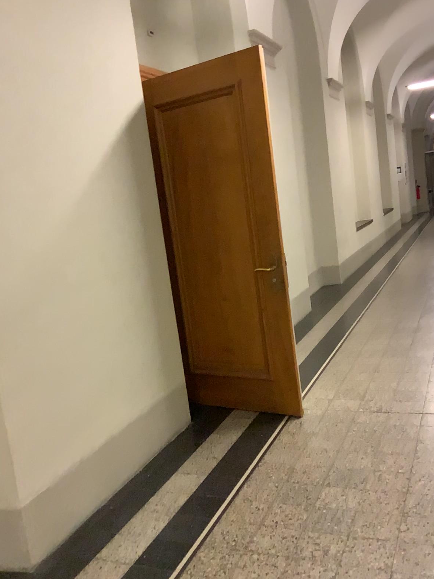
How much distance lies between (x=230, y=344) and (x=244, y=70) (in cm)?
182

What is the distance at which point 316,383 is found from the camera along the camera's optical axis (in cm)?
450

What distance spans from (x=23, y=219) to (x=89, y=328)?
70 cm

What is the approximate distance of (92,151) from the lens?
3177 mm

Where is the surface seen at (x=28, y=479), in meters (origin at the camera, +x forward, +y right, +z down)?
(2.63, -0.84, 0.85)

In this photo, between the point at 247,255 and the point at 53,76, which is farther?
the point at 247,255

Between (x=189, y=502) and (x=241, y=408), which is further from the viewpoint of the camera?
(x=241, y=408)

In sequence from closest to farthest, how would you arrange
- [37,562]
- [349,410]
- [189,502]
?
[37,562] → [189,502] → [349,410]

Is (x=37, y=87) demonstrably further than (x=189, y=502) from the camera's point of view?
No

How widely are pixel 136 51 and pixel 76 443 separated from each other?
245 centimetres

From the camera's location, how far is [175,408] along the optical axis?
12.9ft

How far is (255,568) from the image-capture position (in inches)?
93.5

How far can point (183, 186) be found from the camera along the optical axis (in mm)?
4111

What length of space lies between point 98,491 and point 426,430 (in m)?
1.88

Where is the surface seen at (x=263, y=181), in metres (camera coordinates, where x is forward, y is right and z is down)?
(3.75, 0.30, -0.69)

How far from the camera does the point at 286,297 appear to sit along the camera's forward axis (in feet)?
12.6

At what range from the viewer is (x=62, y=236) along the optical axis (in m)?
2.90

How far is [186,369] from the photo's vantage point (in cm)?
427

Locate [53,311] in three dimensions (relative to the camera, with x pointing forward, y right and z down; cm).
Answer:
(281, -78, 10)

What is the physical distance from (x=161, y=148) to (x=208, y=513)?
2444 millimetres

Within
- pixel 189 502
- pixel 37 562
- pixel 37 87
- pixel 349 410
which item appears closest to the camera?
pixel 37 562

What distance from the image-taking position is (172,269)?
4243mm

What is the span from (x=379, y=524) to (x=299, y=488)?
486mm
